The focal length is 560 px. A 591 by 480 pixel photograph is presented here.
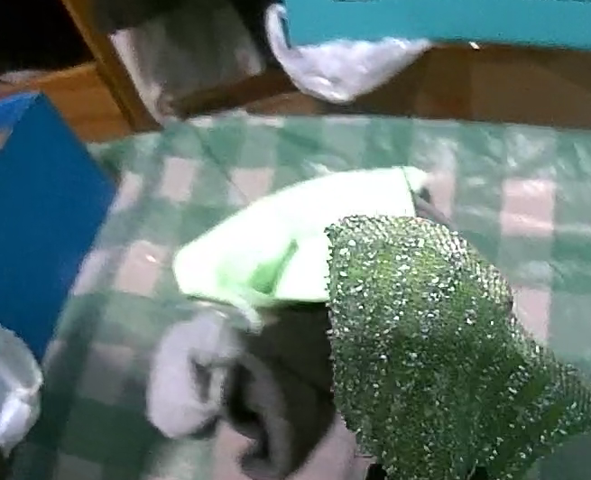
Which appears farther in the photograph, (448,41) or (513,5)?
(448,41)

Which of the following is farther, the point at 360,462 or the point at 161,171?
the point at 161,171

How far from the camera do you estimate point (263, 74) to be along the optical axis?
850 mm

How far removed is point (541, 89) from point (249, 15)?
0.538 meters

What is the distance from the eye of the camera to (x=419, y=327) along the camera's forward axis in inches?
4.20

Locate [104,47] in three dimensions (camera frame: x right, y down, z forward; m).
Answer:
(-0.338, -0.335, 0.882)

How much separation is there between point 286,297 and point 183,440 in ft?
0.365

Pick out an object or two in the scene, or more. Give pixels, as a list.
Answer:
- glittery green mesh cloth [439,356]

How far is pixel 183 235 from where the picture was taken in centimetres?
35.9

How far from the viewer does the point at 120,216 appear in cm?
39.7

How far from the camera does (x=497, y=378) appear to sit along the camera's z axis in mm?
108

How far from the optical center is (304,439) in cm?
20.5

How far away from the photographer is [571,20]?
442 mm

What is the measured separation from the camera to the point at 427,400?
0.102m

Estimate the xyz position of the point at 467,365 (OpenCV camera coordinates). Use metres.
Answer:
(0.034, 0.025, 0.105)

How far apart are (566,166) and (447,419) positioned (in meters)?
0.253
